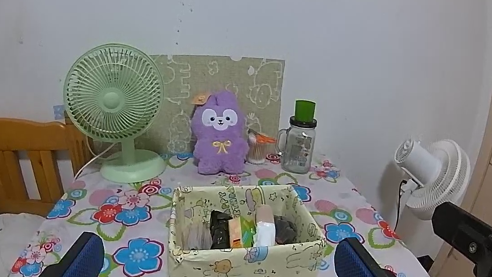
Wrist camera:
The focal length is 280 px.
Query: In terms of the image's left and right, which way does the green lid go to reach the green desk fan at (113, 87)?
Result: left
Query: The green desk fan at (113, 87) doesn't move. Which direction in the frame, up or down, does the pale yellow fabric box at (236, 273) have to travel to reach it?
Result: up
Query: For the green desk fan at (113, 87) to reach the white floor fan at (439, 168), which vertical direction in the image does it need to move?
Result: down
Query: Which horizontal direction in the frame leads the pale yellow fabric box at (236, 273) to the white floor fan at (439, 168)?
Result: right
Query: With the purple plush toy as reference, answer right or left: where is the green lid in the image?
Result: right
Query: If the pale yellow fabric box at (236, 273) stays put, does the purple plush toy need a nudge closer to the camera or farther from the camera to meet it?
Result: closer
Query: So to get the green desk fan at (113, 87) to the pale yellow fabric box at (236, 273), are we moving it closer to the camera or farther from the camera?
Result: closer
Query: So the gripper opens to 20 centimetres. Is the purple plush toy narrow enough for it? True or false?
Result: true
